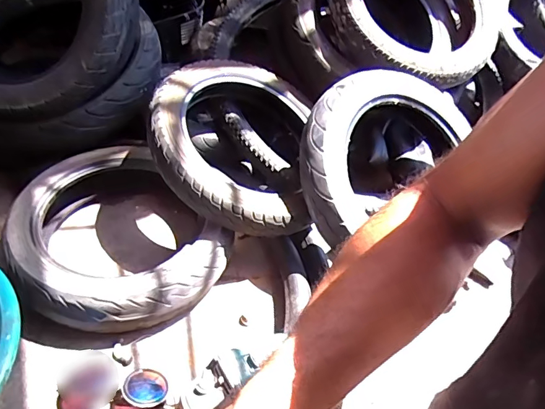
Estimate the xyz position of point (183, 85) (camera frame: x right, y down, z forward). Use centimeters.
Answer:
(-15.4, -20.3, 73.3)

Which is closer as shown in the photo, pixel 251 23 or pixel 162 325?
pixel 162 325

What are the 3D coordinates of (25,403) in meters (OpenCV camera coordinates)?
(-0.317, 0.256, 0.534)

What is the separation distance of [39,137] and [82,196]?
127mm

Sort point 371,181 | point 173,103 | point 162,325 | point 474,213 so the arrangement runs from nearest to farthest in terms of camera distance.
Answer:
point 474,213, point 162,325, point 173,103, point 371,181

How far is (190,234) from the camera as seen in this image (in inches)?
29.86

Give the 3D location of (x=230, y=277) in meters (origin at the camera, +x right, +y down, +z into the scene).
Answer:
(-0.071, 0.122, 0.722)

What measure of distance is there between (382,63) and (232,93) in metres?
0.281

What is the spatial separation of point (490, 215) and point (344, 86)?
0.424m

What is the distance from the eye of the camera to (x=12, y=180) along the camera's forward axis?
795 millimetres

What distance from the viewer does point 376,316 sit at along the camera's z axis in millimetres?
334

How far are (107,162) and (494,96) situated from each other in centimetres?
86.8

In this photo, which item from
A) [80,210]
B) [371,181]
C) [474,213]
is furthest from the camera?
[371,181]

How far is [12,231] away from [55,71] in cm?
25.7

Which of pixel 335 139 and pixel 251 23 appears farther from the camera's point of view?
pixel 251 23

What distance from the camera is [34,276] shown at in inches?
22.81

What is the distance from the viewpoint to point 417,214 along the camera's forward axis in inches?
14.23

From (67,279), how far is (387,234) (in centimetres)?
44.4

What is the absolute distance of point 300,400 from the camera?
0.296 meters

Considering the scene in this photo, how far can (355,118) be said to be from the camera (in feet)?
2.361

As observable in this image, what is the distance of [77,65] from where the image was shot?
26.04 inches

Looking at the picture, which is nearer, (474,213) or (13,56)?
(474,213)

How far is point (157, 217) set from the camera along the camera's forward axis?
80.5 centimetres
